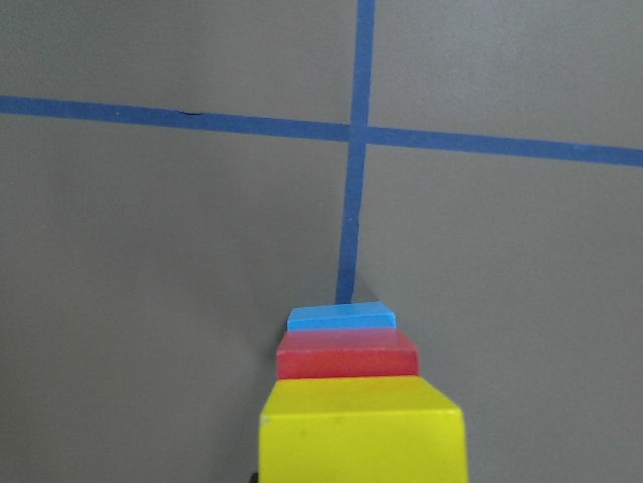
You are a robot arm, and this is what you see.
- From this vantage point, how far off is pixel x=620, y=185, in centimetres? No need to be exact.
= 26
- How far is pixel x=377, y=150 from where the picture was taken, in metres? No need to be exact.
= 0.26
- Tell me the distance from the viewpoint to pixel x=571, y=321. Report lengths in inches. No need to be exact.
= 10
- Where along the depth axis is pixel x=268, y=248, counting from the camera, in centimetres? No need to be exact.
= 26
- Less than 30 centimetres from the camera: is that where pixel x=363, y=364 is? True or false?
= true
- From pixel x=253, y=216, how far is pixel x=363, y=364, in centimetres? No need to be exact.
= 12
